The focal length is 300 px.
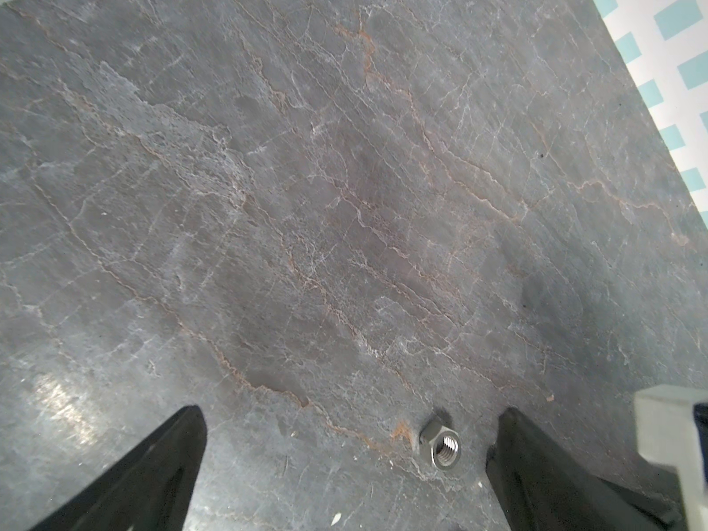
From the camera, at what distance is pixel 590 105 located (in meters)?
0.314

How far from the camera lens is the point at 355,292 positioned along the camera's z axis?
192 millimetres

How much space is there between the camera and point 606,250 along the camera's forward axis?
0.298m

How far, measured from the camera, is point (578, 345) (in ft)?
0.883

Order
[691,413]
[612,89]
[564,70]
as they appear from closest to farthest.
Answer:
[691,413] < [564,70] < [612,89]

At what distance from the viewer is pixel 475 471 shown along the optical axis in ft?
0.704

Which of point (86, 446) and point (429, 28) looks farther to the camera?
point (429, 28)

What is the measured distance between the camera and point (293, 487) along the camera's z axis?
0.546 feet

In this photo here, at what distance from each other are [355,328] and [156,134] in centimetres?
15.3

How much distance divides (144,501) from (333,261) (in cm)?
13.5

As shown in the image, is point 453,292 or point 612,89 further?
point 612,89

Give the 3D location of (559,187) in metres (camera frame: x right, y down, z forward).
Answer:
(0.191, -0.068, 0.281)

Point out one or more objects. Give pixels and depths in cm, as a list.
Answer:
- loose nut [440, 446]: 19.9 cm

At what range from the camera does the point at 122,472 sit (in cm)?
6.6

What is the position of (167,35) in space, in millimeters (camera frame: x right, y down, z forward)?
(-106, -122, 161)

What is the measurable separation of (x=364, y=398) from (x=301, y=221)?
0.362 ft

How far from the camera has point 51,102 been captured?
0.138m

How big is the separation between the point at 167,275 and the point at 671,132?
0.572m
